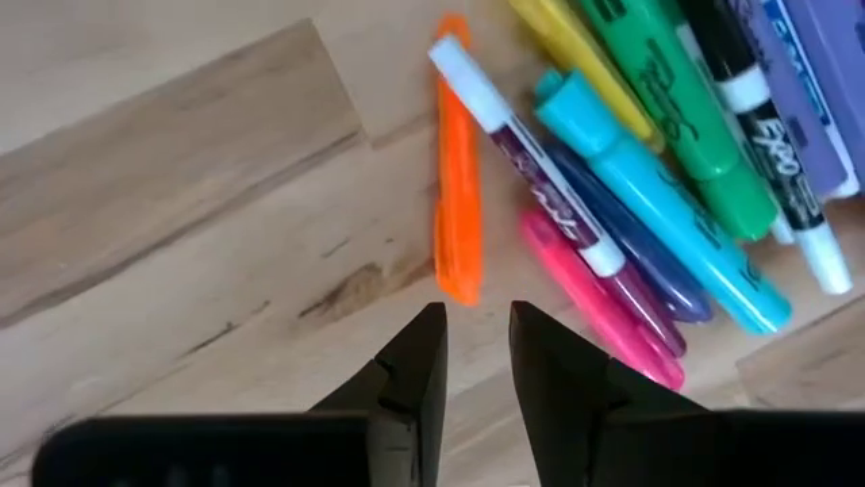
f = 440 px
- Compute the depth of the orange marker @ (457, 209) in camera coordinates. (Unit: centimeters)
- Roughly 14.0 cm from the viewpoint.
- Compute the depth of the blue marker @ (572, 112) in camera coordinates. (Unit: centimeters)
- Roughly 13.2 cm from the viewpoint.
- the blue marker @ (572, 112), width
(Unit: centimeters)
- Looks like 1.7 cm.
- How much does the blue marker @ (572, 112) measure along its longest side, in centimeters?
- Roughly 11.9 cm.
